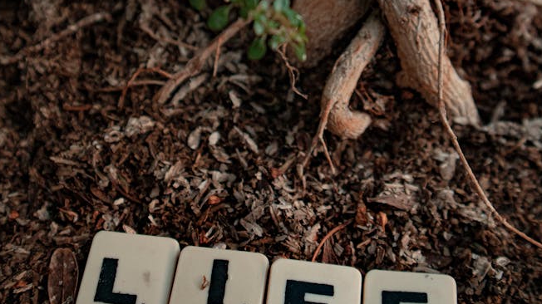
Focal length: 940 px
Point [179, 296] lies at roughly 17.6 cm from the camera.
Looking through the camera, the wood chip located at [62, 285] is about 18.2 cm away.
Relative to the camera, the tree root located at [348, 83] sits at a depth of 19.7 cm.
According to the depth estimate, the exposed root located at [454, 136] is 18.8 cm from the camera.
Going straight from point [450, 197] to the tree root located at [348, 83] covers 3.1 cm.
